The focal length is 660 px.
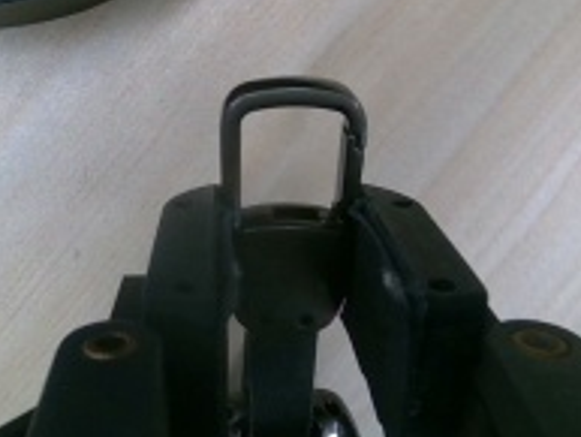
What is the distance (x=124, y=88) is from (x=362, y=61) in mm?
54

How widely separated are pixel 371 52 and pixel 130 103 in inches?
2.21

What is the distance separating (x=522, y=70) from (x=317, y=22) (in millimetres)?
51

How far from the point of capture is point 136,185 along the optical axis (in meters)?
0.145

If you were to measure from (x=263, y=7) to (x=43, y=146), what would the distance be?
2.27 inches

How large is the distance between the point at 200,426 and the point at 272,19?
97mm

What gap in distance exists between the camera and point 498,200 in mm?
163

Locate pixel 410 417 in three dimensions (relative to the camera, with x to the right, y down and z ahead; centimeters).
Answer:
(1.4, 2.4, 8.1)

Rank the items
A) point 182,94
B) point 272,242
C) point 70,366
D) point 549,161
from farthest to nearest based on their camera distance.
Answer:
point 549,161 → point 182,94 → point 272,242 → point 70,366

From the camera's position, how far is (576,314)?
0.562 ft

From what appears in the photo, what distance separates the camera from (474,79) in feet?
0.515

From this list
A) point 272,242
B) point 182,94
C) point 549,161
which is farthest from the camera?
point 549,161

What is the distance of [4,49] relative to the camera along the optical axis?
13.4cm

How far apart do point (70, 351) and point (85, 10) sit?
92mm

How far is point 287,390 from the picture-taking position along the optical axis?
0.101 metres

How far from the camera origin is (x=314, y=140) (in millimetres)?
152

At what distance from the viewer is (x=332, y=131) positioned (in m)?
0.152

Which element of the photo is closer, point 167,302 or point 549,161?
point 167,302

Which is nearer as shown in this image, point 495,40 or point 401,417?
point 401,417

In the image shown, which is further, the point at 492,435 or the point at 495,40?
the point at 495,40

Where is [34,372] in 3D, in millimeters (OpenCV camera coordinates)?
(-59, 36, 147)

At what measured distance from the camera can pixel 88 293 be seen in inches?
5.77

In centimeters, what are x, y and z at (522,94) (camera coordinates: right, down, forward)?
(5.4, -2.9, 16.0)
